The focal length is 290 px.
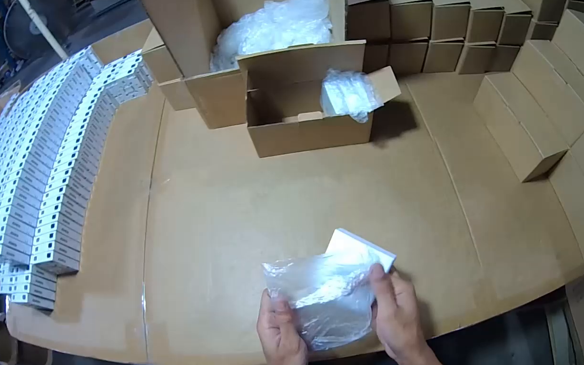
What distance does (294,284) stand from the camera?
32.2 cm

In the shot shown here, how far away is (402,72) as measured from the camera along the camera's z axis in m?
0.615

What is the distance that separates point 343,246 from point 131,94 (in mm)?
719

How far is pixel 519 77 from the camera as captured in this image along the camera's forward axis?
0.472 meters

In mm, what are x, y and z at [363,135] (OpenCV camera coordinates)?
(128, -86, 519)

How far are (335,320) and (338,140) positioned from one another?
0.310 meters

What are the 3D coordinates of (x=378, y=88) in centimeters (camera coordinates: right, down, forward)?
(14.6, -16.4, 47.3)

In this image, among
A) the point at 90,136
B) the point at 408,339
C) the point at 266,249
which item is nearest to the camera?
the point at 408,339

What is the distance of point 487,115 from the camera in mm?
542

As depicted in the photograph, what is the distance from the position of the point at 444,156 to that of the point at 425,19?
0.960 feet

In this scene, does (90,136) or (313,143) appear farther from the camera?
(90,136)

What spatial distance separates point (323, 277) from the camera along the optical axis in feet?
1.078

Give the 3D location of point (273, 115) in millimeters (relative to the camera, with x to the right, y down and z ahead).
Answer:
(-39, -139, 601)

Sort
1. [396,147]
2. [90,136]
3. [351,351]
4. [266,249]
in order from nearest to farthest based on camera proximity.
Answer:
[351,351] → [266,249] → [396,147] → [90,136]

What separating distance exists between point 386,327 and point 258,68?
1.460 feet

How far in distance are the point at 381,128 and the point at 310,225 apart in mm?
251

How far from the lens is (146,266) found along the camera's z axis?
0.500 m

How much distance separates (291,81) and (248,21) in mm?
250

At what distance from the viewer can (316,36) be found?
0.582m

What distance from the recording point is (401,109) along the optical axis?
580mm

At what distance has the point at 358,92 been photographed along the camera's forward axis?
48.6cm

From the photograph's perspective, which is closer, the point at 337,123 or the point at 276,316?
the point at 276,316

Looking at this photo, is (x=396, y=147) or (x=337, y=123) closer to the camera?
(x=337, y=123)
